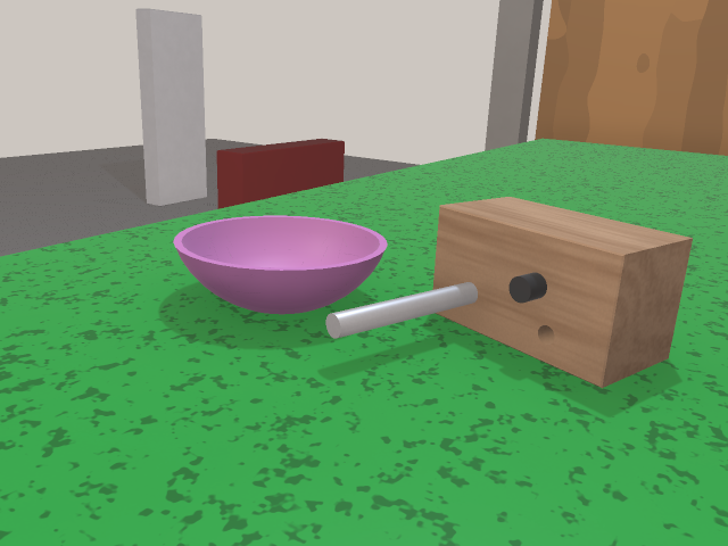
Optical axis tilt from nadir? 72 degrees
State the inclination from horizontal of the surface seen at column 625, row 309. 90 degrees
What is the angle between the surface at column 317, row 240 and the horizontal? 58 degrees
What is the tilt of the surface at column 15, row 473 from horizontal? 0 degrees
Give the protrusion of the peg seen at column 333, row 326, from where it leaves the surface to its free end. 61 millimeters
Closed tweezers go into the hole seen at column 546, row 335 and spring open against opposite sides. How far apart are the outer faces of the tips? 7 millimeters
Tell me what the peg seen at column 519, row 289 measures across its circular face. 9 millimeters
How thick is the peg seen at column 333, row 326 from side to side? 8 millimeters
